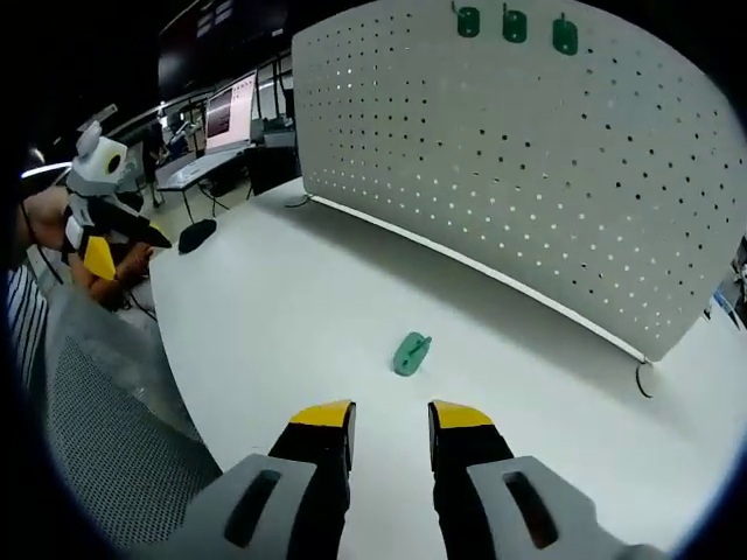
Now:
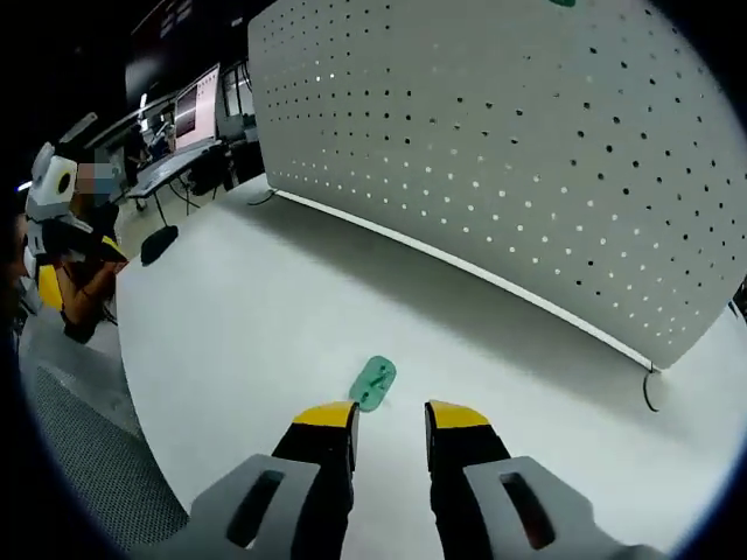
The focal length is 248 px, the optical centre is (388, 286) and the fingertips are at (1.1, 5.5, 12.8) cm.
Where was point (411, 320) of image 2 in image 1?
[438, 309]
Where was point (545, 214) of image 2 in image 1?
[547, 225]
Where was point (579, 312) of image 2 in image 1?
[574, 307]
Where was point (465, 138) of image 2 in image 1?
[482, 161]
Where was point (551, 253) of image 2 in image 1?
[551, 257]
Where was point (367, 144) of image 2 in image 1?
[400, 160]
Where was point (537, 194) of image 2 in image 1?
[540, 209]
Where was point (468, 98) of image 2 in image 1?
[488, 129]
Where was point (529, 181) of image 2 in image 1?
[534, 198]
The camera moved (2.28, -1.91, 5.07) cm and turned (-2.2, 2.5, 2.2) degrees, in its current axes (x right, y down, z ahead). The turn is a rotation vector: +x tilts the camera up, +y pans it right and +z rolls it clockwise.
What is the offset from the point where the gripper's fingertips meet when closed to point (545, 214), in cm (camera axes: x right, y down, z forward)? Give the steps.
Match in image 1: (547, 225)
Lens distortion: too large to triangulate
Estimated depth ≈ 17.7 cm
Right of the camera ≈ 13.7 cm
Down from the camera ≈ -6.3 cm
From the fingertips = (right, down, depth) − fingertips = (13.7, -6.3, 17.7) − (1.1, 5.5, 12.8) = (12.6, -11.8, 4.9) cm
Between the fingers? no
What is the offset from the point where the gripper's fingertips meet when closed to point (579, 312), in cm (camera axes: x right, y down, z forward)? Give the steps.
Match in image 1: (574, 307)
Lens distortion: too large to triangulate
Estimated depth ≈ 20.3 cm
Right of the camera ≈ 20.1 cm
Down from the camera ≈ 2.7 cm
From the fingertips = (right, down, depth) − fingertips = (20.1, 2.7, 20.3) − (1.1, 5.5, 12.8) = (19.0, -2.8, 7.5) cm
Between the fingers? no
